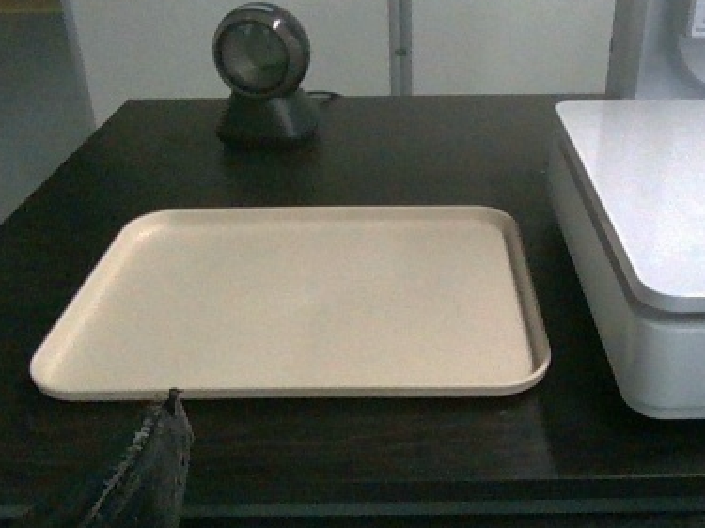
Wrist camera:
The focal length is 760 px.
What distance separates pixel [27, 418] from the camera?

Pixel [27, 418] sits about 0.435 m away.

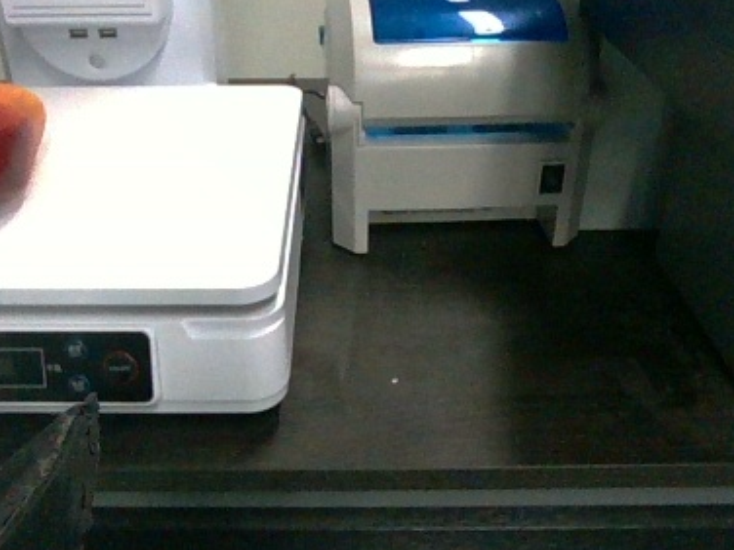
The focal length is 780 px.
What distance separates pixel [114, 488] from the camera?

Pixel [114, 488] sits about 0.381 m away.

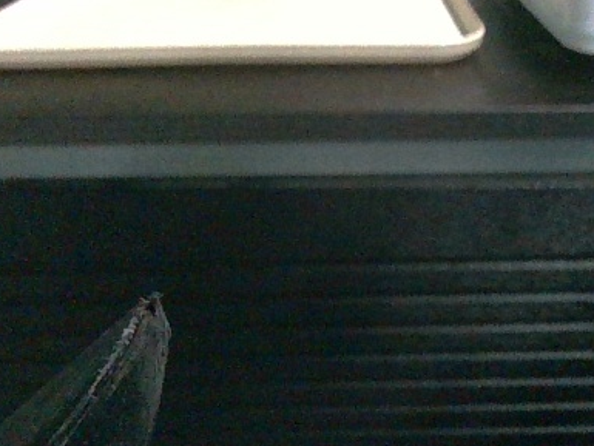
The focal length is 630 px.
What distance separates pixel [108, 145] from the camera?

Pixel [108, 145] sits about 0.311 m away.

